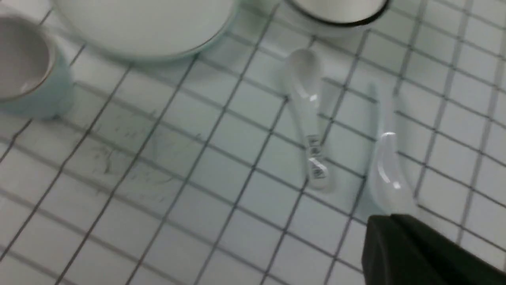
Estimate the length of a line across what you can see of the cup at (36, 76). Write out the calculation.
Real span ≈ 7.7 cm
Edges: (36, 25), (36, 118)
Span in the image = 118 - 25 = 93 px
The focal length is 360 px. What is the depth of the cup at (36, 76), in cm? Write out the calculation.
Depth = focal length * real span / span in the image = 360 * 7.7 / 93 = 29.8 cm
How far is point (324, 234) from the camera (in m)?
0.330
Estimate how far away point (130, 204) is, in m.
0.316
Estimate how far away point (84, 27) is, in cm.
34.8
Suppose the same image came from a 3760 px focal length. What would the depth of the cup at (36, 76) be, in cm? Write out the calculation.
Depth = focal length * real span / span in the image = 3760 * 7.7 / 93 = 311.3 cm
